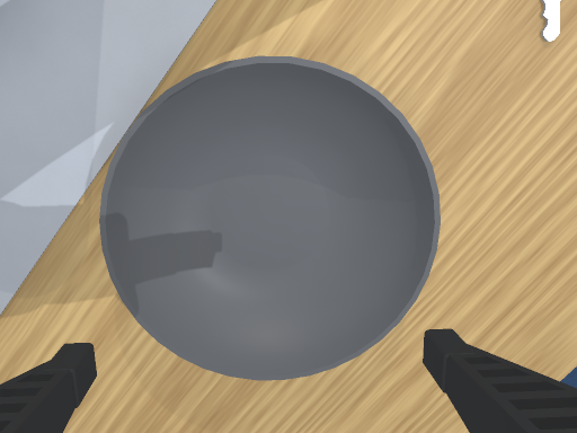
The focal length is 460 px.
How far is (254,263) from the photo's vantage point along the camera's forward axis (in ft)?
0.92

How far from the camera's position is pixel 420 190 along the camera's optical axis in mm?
243

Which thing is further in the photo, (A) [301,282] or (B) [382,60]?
(A) [301,282]

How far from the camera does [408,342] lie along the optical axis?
309 mm

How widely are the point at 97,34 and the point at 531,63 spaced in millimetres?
234

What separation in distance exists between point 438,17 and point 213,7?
0.392ft

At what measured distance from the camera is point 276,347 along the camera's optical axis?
272 mm

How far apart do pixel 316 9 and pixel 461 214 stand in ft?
0.48

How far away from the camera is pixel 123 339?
293 millimetres

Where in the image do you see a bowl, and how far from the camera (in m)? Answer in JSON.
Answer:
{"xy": [269, 218], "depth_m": 0.273}

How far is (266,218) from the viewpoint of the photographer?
0.27 m

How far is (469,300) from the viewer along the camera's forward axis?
0.30 meters

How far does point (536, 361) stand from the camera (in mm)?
320

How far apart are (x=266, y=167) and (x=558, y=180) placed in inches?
6.84

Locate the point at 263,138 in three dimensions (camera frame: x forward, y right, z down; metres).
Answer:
(0.258, -0.014, -0.044)

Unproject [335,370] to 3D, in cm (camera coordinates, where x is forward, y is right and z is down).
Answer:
(31.1, 3.1, 10.3)
